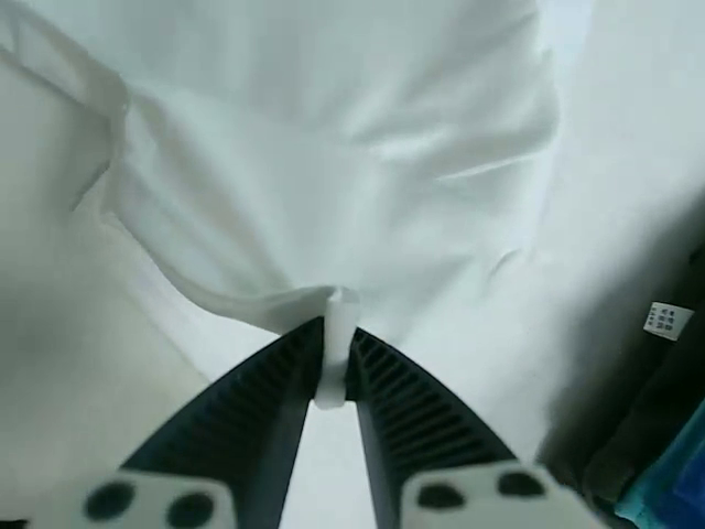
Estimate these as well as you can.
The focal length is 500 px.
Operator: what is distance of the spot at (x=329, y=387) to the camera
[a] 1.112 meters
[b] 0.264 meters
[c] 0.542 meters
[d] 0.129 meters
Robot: d
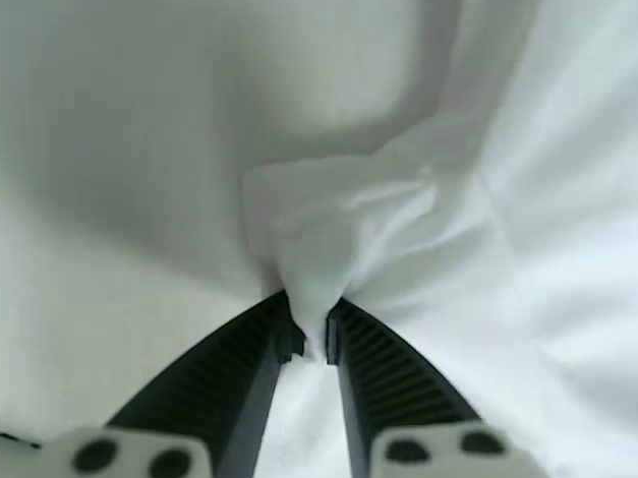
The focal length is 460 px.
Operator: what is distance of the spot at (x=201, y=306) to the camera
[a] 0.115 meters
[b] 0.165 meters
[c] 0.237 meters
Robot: a
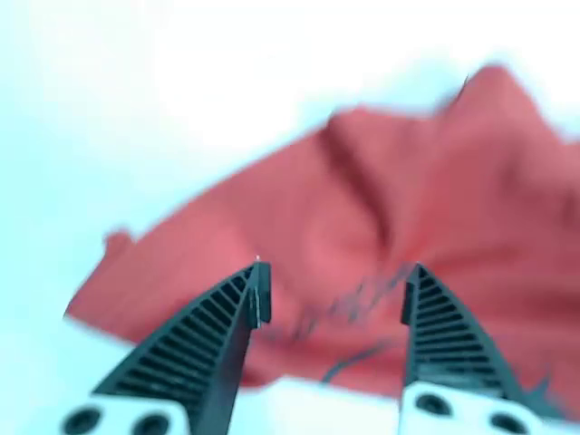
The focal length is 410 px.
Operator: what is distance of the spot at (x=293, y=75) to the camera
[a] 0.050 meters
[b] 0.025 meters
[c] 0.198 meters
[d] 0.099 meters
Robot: c
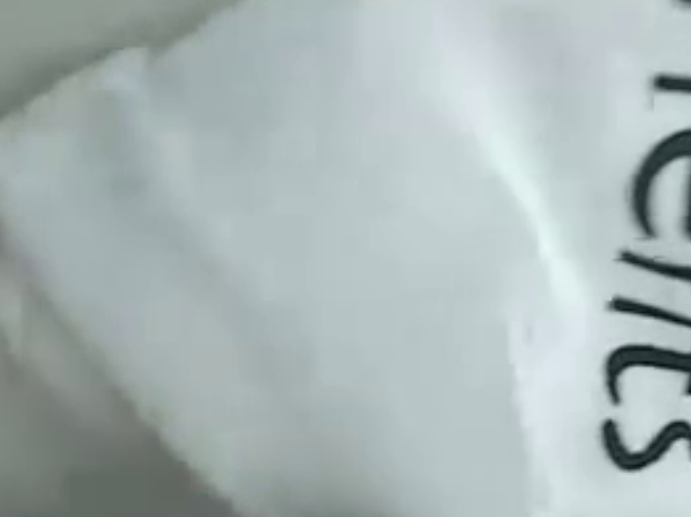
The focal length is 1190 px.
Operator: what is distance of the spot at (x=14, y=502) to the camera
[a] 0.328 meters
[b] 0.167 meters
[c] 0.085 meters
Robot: b
